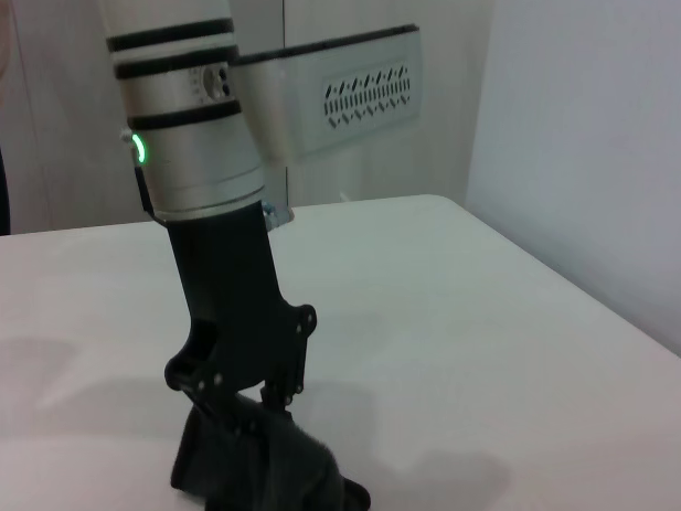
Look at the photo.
point column 44, row 500 distance from lens (millimetres) ... 388
point column 242, row 471 distance from lens (millimetres) ... 352
the rag located at column 264, row 476 distance from lens (millimetres) ... 346
point column 200, row 57 distance from lens (millimetres) ... 277
point column 370, row 178 distance from lens (millimetres) ... 1223
point column 439, row 42 distance from lens (millimetres) ... 968
depth of point column 417, row 275 (millimetres) ... 654
